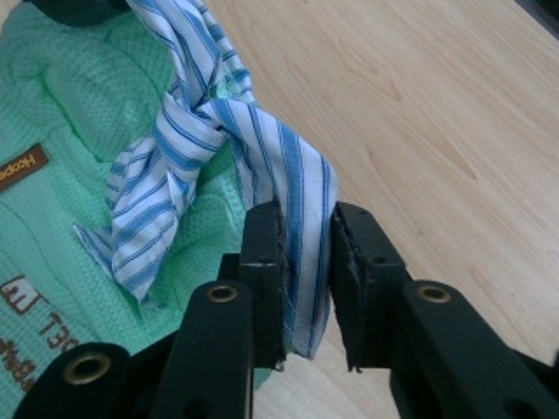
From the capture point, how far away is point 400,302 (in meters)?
0.07

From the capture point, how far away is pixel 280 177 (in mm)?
83

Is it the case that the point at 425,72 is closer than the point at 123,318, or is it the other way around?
the point at 123,318

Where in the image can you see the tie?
[201,112]

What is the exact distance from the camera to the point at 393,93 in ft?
0.85

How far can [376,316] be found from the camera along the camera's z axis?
0.07m

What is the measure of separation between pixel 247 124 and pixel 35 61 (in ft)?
0.25

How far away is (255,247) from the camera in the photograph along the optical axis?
0.240 feet

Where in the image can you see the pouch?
(35, 96)

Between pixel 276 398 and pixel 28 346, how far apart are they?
0.339 feet

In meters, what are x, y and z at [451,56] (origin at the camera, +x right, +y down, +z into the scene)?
(0.130, -0.116, 0.287)

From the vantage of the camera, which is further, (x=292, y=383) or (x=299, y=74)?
(x=299, y=74)

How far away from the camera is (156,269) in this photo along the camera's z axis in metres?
0.10

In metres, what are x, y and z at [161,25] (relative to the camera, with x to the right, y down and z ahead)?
(-0.028, -0.043, 0.088)

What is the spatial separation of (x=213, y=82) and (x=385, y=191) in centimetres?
15.6

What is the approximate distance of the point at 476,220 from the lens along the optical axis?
23.3 cm

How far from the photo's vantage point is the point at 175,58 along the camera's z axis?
0.09 meters

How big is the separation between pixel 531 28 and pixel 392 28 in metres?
0.14

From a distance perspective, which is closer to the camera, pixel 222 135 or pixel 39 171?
pixel 222 135
